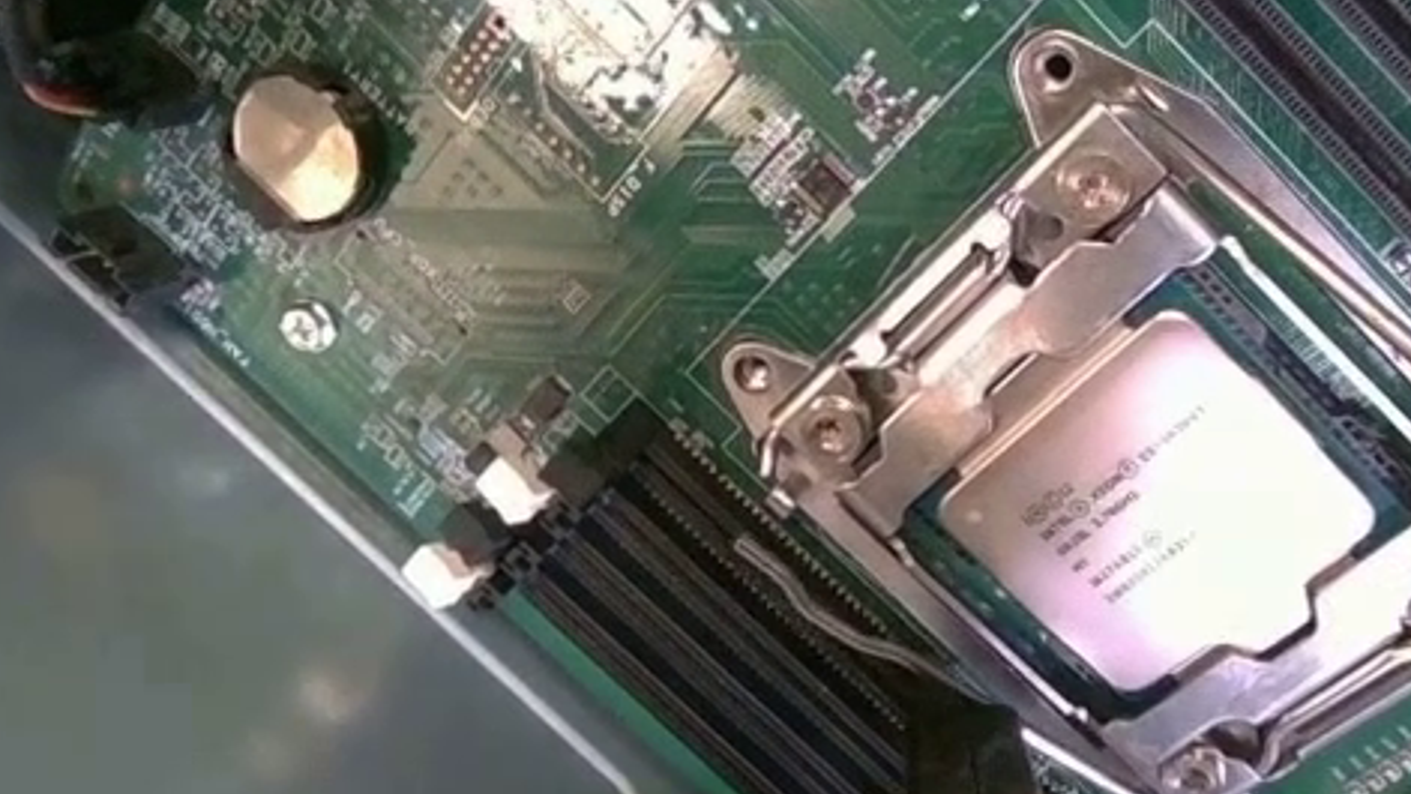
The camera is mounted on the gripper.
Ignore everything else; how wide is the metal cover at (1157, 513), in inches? 1.7
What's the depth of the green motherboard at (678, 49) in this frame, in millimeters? 147
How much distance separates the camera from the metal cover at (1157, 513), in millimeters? 146
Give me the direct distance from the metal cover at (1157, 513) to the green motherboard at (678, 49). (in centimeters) 8.3
